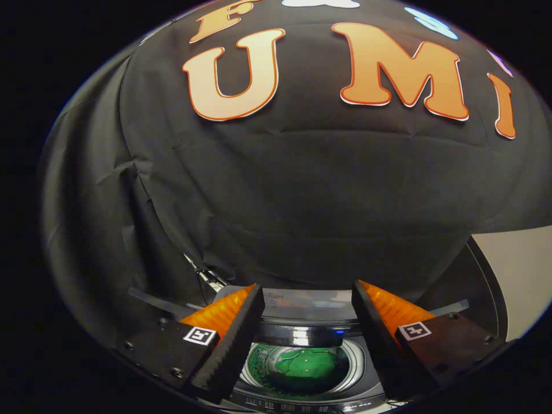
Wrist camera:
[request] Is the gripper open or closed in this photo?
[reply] It is open.
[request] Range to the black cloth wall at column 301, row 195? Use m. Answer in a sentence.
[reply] Looking through the camera, the black cloth wall at column 301, row 195 is about 0.554 m away.
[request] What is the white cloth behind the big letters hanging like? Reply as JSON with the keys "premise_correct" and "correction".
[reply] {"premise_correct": false, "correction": "The cloth behind the letters is black, not white."}
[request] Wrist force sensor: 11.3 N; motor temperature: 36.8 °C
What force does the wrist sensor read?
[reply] 11.3 N
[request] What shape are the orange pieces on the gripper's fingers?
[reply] They are roughly triangular.
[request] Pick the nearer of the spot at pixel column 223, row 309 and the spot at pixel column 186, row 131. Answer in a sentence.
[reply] Depth-wise, of the spot at pixel column 223, row 309 and the spot at pixel column 186, row 131, the nearer is the spot at pixel column 223, row 309.
